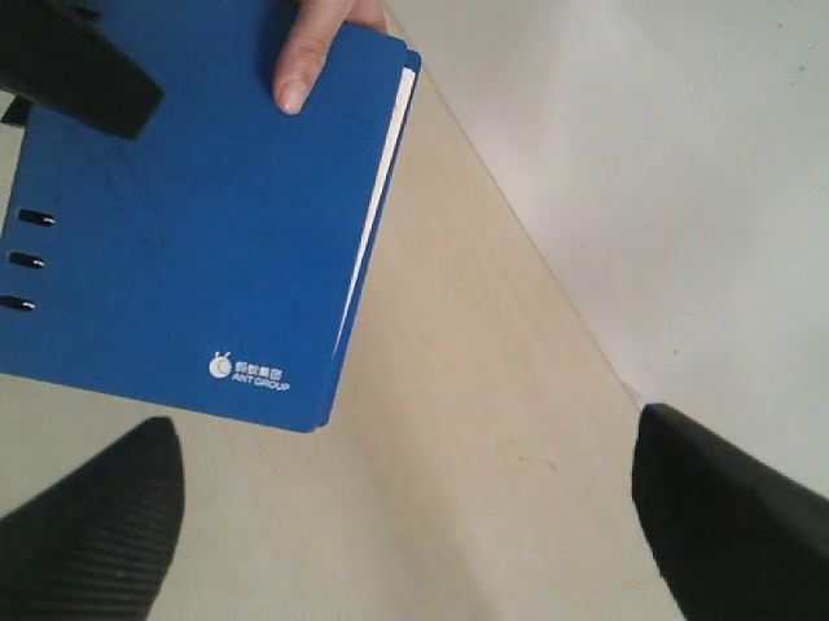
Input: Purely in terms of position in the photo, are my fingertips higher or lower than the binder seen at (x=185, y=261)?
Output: lower
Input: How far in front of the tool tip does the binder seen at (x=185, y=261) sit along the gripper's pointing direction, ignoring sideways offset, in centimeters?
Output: around 9.4 centimeters
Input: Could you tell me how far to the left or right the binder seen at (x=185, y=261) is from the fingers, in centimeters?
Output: 7.1 centimeters left
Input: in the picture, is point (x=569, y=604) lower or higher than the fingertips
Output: lower
